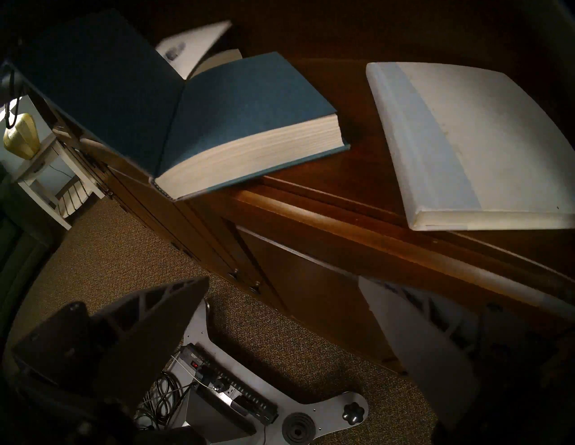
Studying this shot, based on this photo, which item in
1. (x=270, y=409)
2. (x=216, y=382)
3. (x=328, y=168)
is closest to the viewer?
(x=328, y=168)

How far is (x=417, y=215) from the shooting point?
0.115m

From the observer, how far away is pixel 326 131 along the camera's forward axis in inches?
6.49

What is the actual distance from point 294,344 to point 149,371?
2.699ft

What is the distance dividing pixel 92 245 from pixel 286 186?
172.5 centimetres

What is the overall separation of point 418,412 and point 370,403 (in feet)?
0.537

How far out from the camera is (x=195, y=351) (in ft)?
2.290

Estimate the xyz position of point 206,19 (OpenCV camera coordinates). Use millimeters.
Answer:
(-157, -409, 370)

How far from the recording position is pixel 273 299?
549mm

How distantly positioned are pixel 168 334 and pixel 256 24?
475mm

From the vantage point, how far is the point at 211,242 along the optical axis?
1.356 ft

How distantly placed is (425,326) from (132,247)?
4.851 feet

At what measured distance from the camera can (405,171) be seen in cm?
13.2

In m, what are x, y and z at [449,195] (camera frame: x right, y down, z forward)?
(0.094, -0.014, 0.113)

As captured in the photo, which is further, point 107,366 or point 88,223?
point 88,223

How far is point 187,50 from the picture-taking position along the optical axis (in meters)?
0.329

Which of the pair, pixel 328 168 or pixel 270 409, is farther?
pixel 270 409

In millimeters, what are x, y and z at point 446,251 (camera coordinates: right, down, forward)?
(100, 19, 124)

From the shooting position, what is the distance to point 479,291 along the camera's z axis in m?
0.115

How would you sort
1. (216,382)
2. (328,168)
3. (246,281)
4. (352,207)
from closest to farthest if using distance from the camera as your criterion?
1. (352,207)
2. (328,168)
3. (246,281)
4. (216,382)

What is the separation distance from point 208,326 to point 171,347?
839 mm

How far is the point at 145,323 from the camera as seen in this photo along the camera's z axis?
65 mm

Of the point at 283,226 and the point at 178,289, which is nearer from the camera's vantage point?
the point at 178,289
